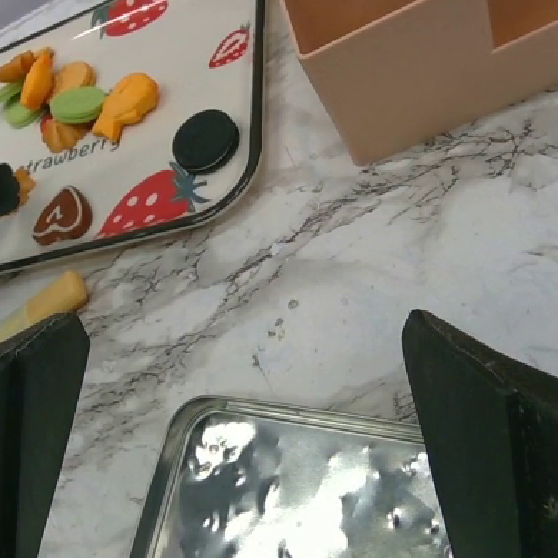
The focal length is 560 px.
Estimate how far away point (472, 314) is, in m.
0.255
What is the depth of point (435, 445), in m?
0.122
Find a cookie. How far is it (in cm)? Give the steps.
Pixel: (70, 100)
Edges: (50, 112), (103, 101)
Size in pixels = sqrt((103 - 50)**2 + (112 - 101)**2) = 54 px
Physical size ~ 4.3 cm
Depth = focal length * physical size / size in pixels = 560 * 4.3 / 54 = 44.6 cm
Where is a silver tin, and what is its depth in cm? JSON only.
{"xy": [299, 508], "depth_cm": 24.9}
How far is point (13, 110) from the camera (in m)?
0.499
